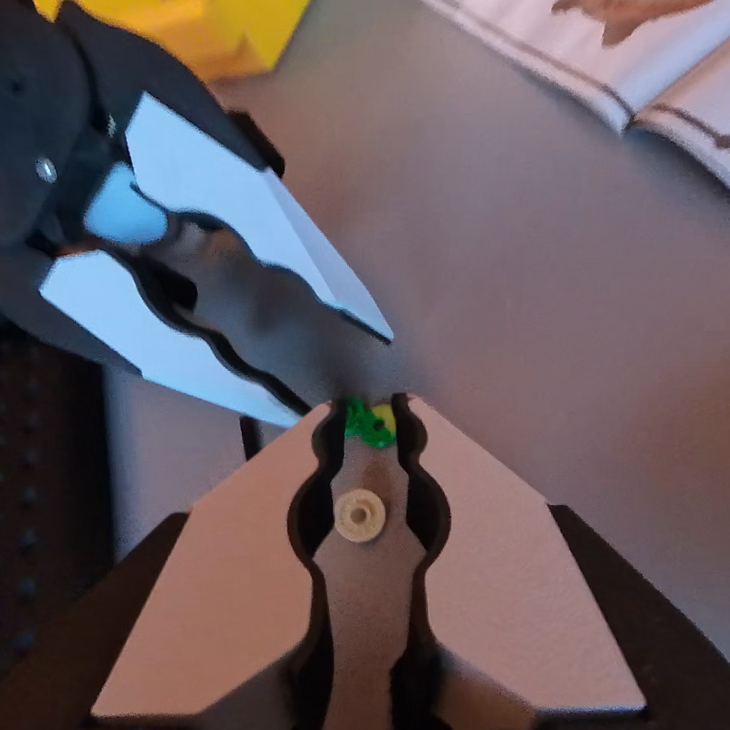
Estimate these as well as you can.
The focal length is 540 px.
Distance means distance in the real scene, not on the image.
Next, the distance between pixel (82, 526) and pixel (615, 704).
22.5 cm
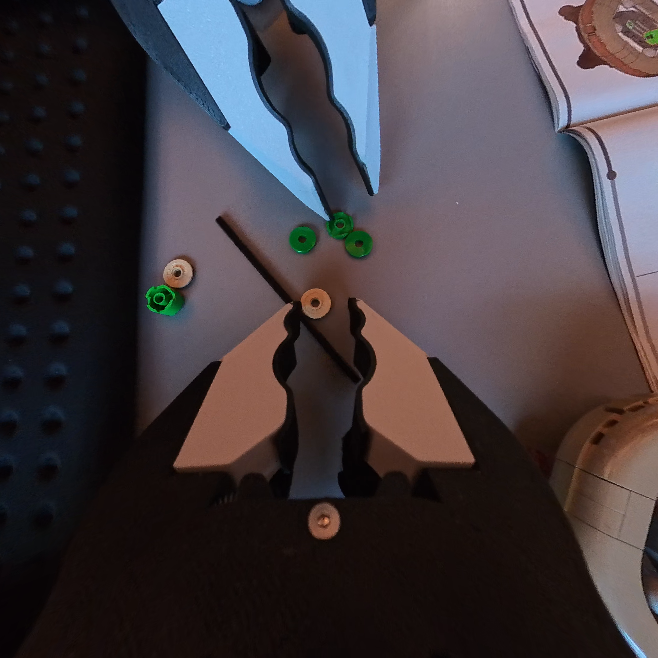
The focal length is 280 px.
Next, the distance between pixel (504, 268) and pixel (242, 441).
16.2 cm
